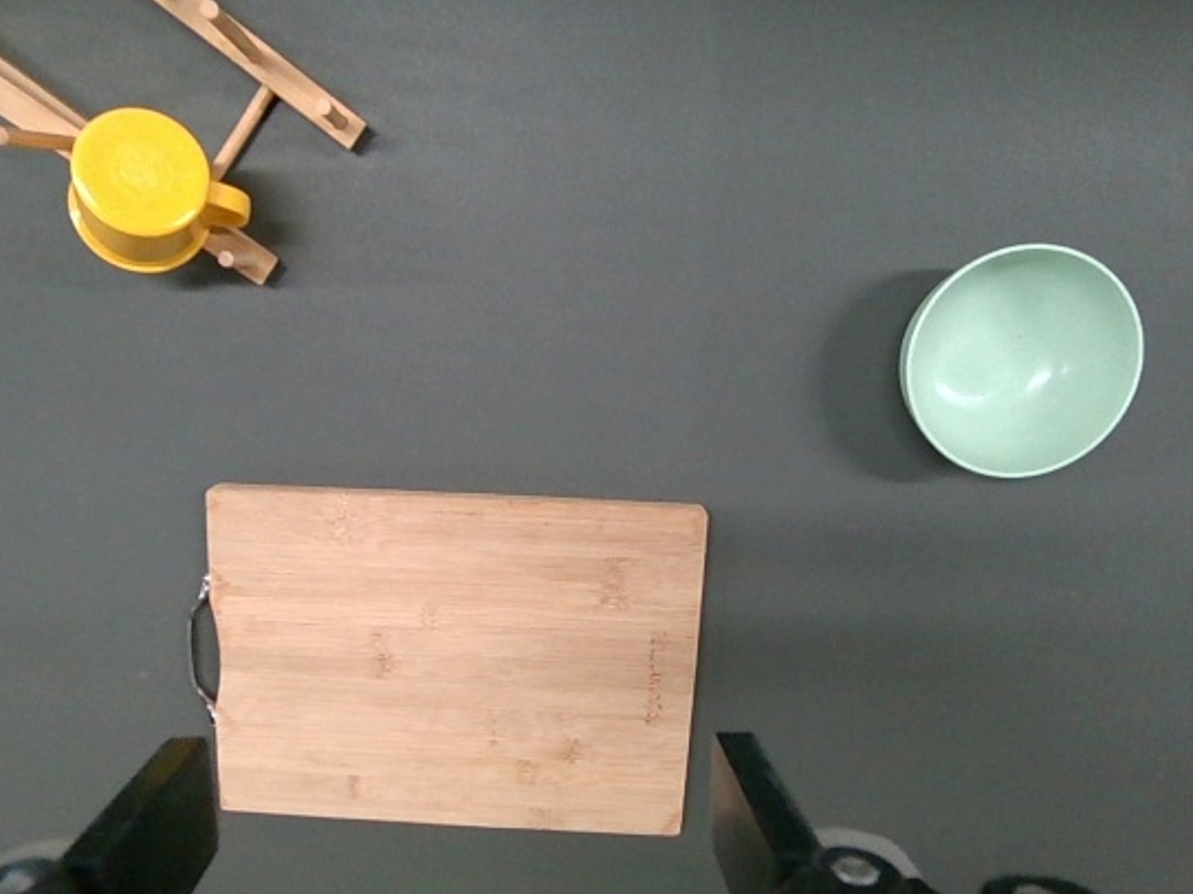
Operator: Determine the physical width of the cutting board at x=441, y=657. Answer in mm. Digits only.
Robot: 323
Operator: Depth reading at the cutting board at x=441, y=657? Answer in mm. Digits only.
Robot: 579
